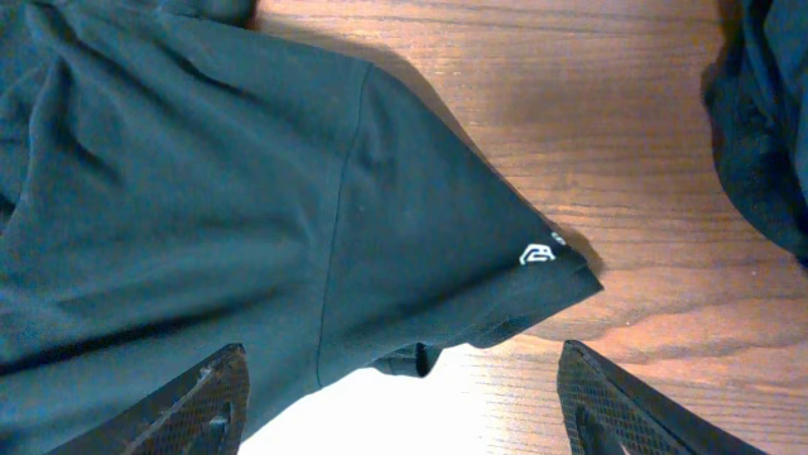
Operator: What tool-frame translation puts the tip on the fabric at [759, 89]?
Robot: right: 6.6 inches, up: 2.0 inches and forward: 5.1 inches
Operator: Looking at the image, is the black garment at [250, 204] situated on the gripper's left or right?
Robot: left
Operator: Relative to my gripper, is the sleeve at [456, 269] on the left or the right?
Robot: right
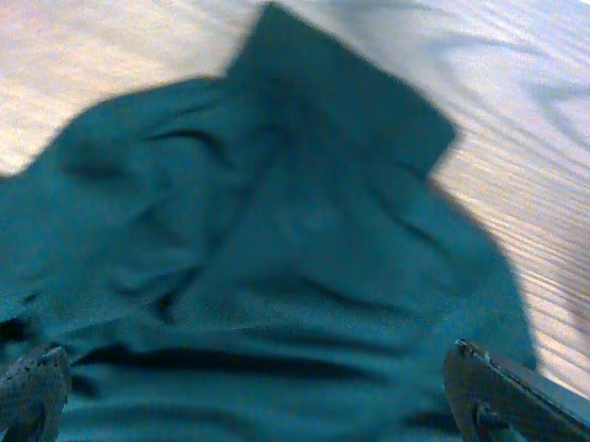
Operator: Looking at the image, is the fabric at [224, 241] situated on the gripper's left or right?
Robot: left
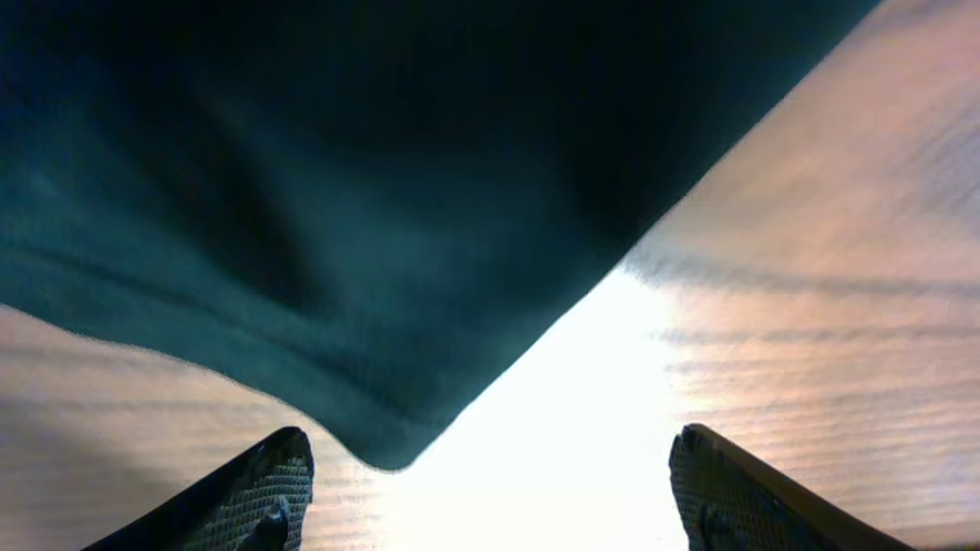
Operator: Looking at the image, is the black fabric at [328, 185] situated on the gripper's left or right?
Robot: left
